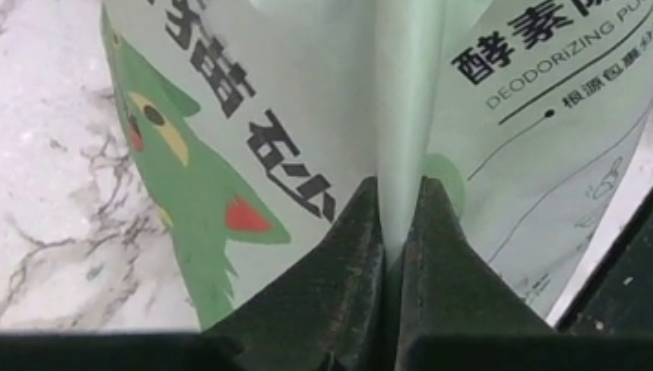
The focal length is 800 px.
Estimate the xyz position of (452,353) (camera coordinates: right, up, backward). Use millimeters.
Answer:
(5, -7, -35)

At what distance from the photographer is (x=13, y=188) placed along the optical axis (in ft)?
1.11

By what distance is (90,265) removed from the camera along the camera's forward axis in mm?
350

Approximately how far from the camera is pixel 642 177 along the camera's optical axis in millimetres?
352

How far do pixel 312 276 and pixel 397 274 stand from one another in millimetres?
12

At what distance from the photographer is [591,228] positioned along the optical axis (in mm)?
217

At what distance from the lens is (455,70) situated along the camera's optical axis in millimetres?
152

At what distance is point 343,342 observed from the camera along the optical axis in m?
0.08

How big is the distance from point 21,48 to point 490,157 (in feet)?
0.72

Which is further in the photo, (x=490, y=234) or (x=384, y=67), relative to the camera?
(x=490, y=234)

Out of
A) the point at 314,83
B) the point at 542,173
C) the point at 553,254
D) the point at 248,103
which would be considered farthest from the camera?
the point at 553,254

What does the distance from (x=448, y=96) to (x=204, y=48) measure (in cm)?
5.0

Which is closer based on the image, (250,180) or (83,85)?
(250,180)

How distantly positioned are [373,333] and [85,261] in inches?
11.36

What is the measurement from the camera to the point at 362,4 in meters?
0.12

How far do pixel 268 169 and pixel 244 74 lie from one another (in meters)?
0.03

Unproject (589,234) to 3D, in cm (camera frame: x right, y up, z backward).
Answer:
(7.4, -1.4, -21.8)

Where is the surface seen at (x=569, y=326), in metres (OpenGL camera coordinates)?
(0.114, -0.066, -0.370)

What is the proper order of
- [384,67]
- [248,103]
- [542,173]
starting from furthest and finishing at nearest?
[542,173]
[248,103]
[384,67]

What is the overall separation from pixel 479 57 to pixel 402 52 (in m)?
0.04

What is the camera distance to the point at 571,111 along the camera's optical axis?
6.75 inches

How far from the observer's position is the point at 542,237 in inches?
8.06

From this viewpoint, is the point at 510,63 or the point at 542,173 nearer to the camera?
the point at 510,63
